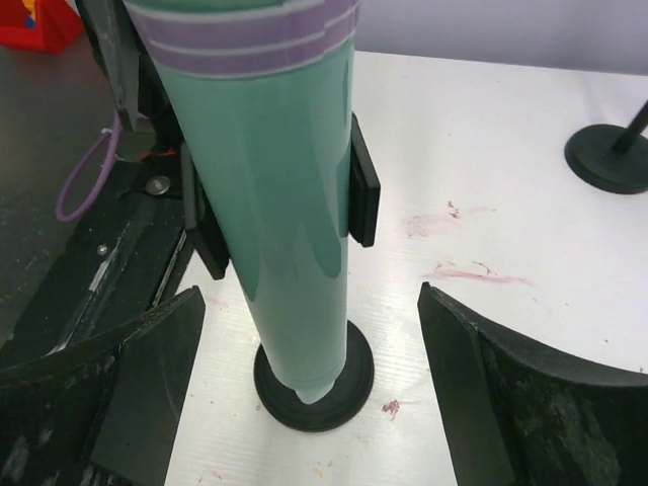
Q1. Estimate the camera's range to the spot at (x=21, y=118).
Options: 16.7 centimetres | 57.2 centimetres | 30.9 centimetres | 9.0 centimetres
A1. 57.2 centimetres

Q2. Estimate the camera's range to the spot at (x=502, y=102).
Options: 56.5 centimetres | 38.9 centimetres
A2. 56.5 centimetres

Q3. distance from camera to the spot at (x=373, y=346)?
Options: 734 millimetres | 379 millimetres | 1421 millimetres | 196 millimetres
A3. 379 millimetres

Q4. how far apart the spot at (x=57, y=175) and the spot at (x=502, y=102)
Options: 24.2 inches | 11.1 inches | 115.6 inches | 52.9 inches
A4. 24.2 inches

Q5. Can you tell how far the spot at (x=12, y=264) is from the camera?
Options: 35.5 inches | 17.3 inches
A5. 17.3 inches

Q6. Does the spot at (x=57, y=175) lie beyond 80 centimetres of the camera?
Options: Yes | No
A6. No

